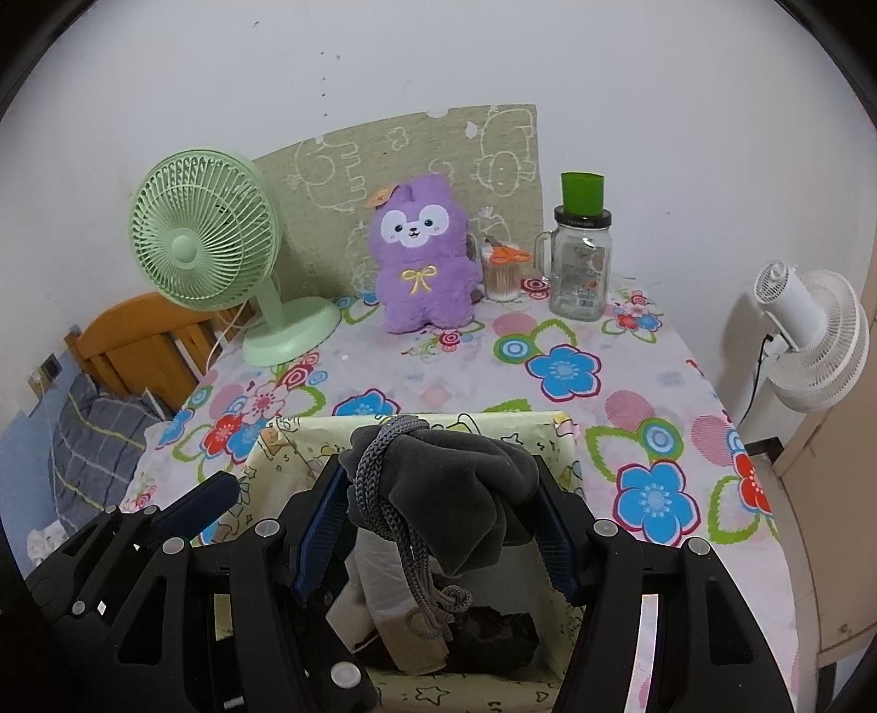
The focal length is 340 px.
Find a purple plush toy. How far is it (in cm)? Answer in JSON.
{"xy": [427, 278], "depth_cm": 40.3}
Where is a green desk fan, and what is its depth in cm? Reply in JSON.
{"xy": [205, 226], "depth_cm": 27.4}
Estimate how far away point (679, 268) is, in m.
0.47
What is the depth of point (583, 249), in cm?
34.9
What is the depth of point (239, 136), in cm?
37.7
